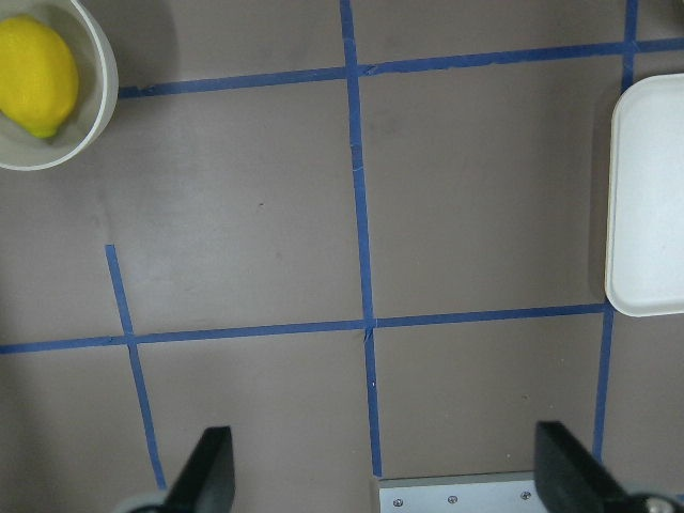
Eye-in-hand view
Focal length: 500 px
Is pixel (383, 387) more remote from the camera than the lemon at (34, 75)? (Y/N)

Y

